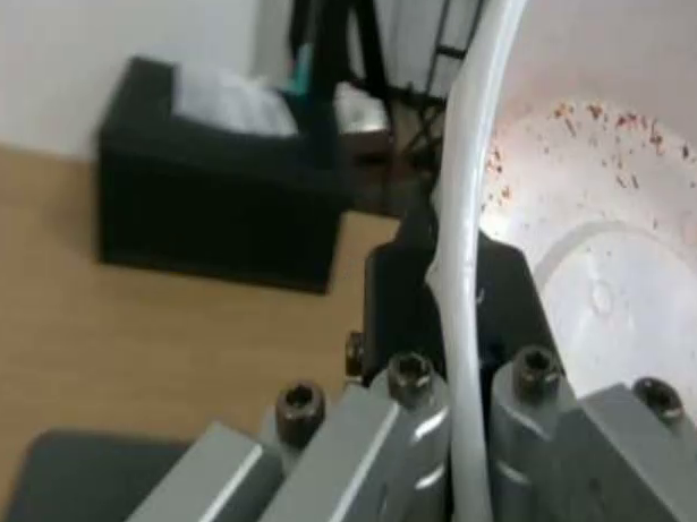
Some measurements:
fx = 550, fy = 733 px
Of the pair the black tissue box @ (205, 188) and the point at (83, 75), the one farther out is the point at (83, 75).
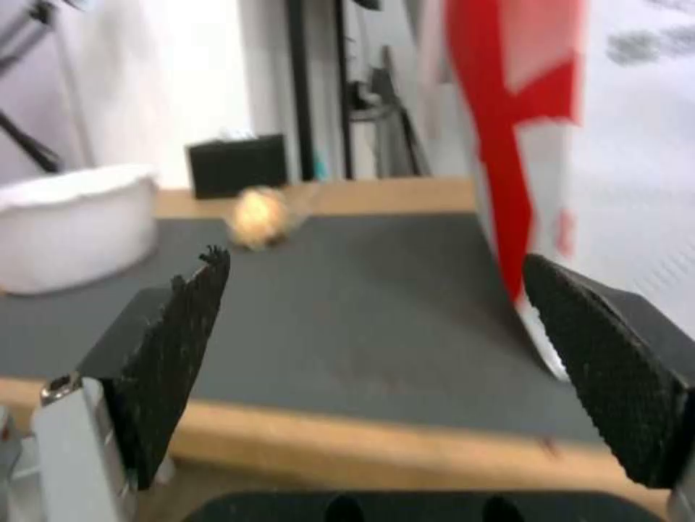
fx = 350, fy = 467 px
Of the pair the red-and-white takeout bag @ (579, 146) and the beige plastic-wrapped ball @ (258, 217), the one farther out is the beige plastic-wrapped ball.
